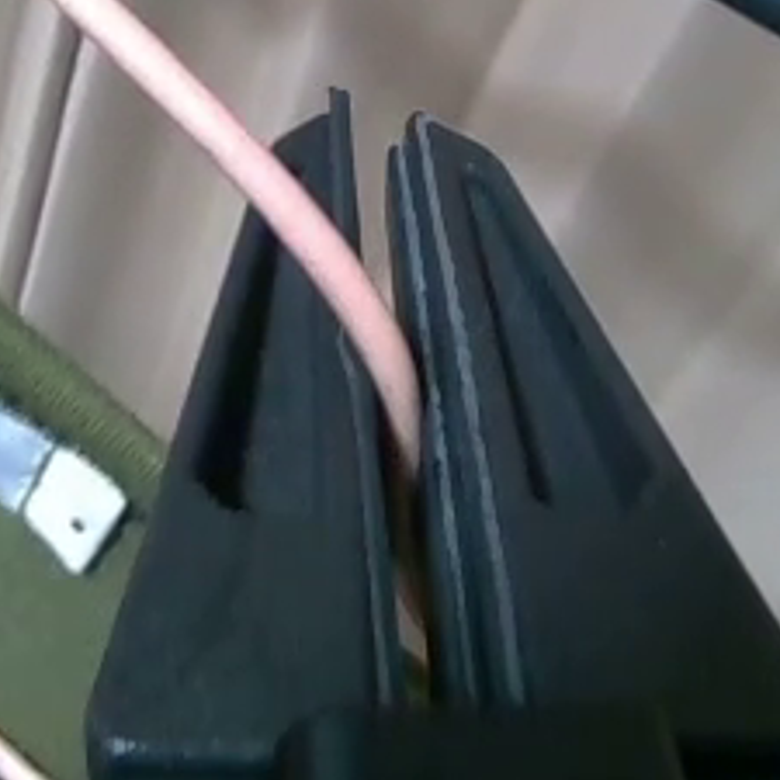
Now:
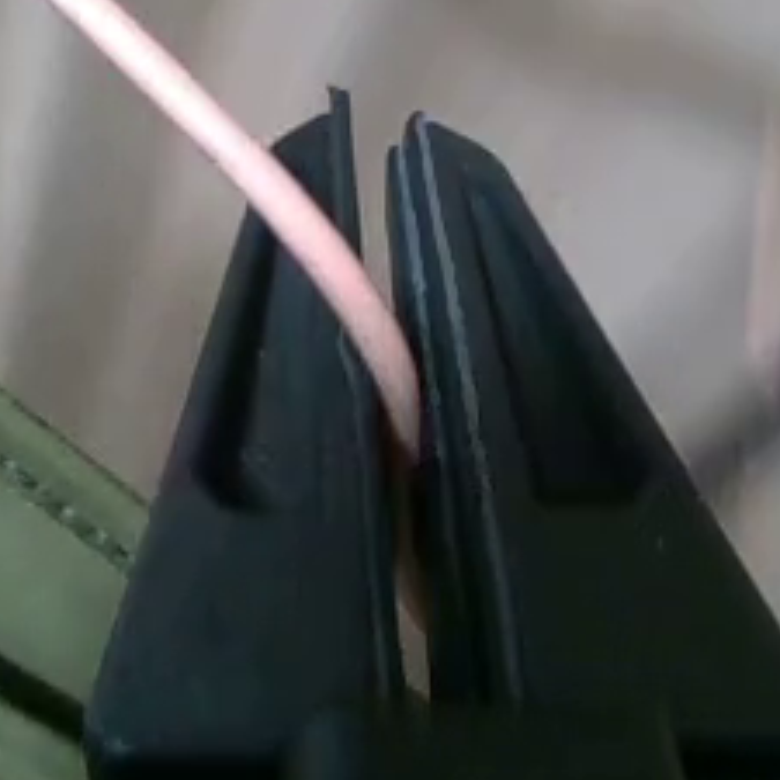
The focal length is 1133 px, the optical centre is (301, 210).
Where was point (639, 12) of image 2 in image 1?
out of view
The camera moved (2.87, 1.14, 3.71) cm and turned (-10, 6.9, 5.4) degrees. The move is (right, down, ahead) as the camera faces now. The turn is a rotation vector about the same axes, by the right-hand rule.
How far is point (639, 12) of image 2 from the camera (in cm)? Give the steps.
In image 1: out of view, so can't triangulate
Depth ≈ 52.9 cm
